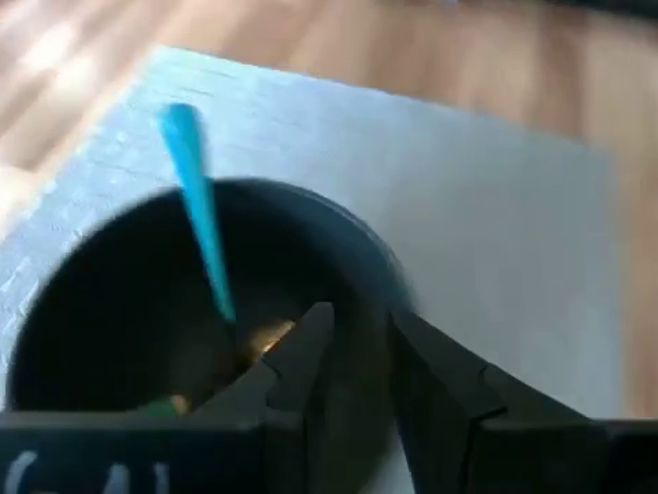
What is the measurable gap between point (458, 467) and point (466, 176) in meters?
0.264

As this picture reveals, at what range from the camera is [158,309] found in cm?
20.3

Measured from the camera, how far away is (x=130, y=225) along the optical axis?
0.626ft

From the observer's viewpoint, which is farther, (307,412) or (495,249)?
(495,249)

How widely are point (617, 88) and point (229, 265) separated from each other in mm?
347

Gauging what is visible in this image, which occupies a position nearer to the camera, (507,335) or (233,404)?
(233,404)

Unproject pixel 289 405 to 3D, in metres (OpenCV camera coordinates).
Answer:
(-0.005, 0.022, 0.060)

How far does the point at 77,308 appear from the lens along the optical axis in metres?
0.178

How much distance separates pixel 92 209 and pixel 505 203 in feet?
0.878

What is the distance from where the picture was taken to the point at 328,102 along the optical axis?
13.39 inches

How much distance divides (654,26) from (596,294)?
308mm

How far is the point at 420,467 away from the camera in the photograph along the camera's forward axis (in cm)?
8.2

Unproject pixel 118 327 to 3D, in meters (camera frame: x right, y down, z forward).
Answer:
(-0.091, 0.035, 0.190)

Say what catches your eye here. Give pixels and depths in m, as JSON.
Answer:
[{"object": "blue utensil", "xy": [199, 206], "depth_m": 0.190}]

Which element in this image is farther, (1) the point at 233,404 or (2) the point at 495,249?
(2) the point at 495,249

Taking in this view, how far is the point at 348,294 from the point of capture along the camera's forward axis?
0.210m

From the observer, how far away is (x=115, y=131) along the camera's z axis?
0.318 metres

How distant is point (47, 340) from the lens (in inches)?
6.50
